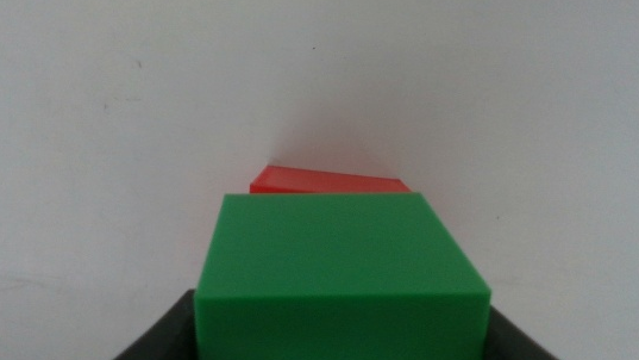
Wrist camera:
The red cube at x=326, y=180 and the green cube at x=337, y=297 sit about 10.3 centimeters from each other.
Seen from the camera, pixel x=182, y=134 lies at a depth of 19.9 centimeters.
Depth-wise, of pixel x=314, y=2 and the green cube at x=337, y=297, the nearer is the green cube at x=337, y=297.
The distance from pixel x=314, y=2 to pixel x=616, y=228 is 13.8 centimeters.
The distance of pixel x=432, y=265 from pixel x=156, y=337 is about 5.4 centimeters.
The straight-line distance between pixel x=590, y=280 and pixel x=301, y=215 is 13.3 centimeters.
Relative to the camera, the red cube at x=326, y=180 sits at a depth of 19.6 centimeters.
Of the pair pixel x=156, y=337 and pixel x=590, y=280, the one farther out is pixel x=590, y=280.
